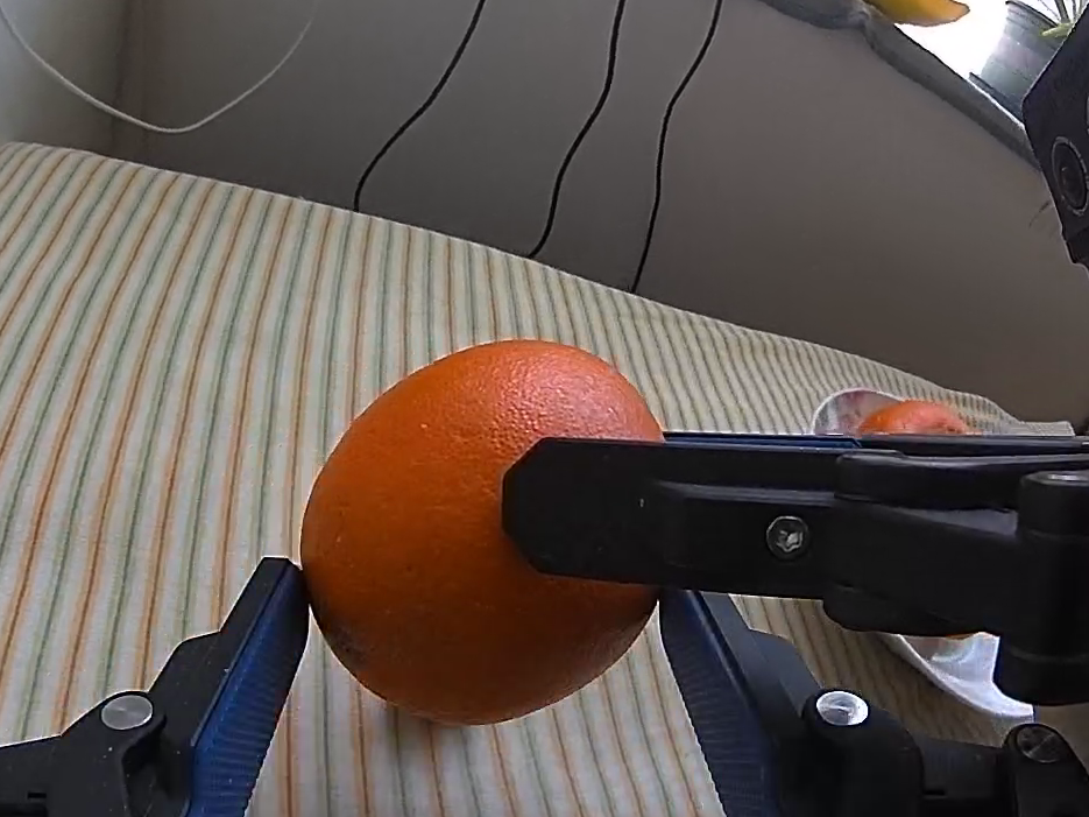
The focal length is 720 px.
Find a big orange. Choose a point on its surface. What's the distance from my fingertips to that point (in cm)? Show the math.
Where the fingertips would meet: at (482, 567), depth ~ 13.1 cm
Big orange: at (430, 605), depth ~ 10.1 cm
Forward = object depth - fingertip depth = 10.1 - 13.1 = -3.0 cm
Right of the fingertips ~ -0.8 cm
Down from the fingertips ~ -0.2 cm
Distance = sqrt(forward**2 + right**2 + down**2) = sqrt((-3.0)**2 + (-0.8)**2 + (-0.2)**2) = 3.1 cm
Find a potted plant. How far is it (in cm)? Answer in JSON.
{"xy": [1032, 36], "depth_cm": 48.0}
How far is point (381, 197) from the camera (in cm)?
48.1
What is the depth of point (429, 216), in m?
0.494
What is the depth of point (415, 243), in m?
0.323
